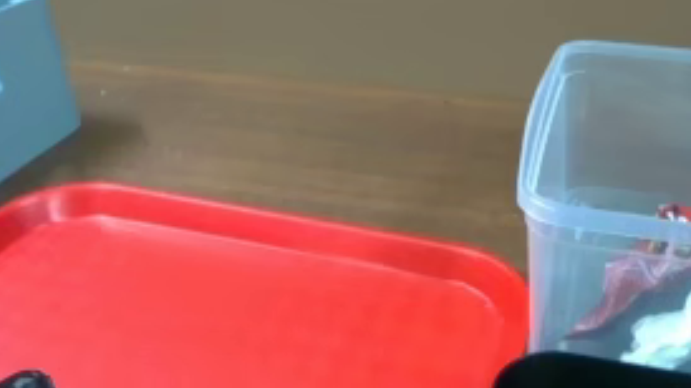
Along the camera's viewing axis, the point at 182,49 is 70.0 centimetres out.
distance from the point at 644,260 to the point at 621,258 is roughly 0.8 centimetres
In camera coordinates, the point at 621,258 has a depth of 28.8 centimetres.
The range from the camera to the point at 291,326 is 40.3 centimetres.
